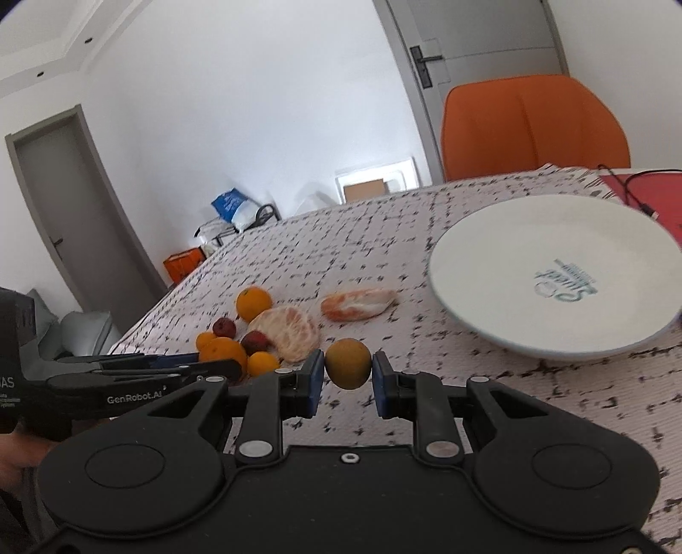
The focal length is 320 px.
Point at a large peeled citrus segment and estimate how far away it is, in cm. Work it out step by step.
Pixel: (290, 327)
Opposite edges: (275, 346), (303, 310)
Apparent size = √((303 − 275)² + (346 − 310)²) = 46 px
Actual size ≈ 3.8 cm
Depth = focal length × actual size / apparent size = 320 × 3.8 / 46 = 26.4 cm
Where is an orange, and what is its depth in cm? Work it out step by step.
Pixel: (254, 301)
Opposite edges: (237, 312), (267, 291)
Apparent size = √((267 − 237)² + (312 − 291)²) = 37 px
Actual size ≈ 3.7 cm
Depth = focal length × actual size / apparent size = 320 × 3.7 / 37 = 32.0 cm
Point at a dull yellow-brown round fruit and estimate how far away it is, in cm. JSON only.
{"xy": [346, 358], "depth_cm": 12.3}
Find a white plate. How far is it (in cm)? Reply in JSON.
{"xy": [555, 275], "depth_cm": 21.4}
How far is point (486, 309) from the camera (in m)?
0.206
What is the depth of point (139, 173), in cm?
207.5
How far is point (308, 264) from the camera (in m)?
0.372
